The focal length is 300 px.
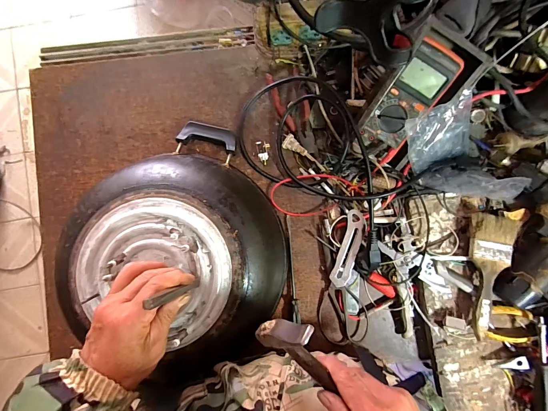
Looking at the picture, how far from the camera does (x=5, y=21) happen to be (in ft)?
4.82

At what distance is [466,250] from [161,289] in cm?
48.5

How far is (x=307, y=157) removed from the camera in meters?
0.53

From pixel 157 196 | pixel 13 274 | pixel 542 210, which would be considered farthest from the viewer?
pixel 13 274

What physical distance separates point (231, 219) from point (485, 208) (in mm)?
441

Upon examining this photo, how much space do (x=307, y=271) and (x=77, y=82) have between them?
0.55 meters

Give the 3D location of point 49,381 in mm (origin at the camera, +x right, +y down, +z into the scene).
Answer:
(-203, 159, 273)

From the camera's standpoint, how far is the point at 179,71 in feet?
1.82

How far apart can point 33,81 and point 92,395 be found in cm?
56.0

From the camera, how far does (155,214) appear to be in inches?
15.64

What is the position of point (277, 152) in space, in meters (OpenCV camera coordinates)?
(0.007, -0.096, 0.546)

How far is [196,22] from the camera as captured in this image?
4.590ft

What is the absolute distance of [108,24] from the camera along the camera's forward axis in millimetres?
1468

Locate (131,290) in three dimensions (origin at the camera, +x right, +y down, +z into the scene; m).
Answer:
(-0.146, 0.087, 0.309)

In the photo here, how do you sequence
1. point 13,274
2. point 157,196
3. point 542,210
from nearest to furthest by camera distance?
point 157,196
point 542,210
point 13,274

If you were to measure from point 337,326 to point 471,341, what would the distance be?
0.731 feet

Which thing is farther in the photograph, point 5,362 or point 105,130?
point 5,362

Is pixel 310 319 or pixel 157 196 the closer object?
pixel 157 196

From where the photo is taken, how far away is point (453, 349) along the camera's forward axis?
1.673 feet

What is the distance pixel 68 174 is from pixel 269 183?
36.9 cm

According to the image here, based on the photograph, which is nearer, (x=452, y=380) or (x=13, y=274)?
(x=452, y=380)

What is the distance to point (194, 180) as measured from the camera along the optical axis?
0.43 m

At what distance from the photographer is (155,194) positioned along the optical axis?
0.41 m
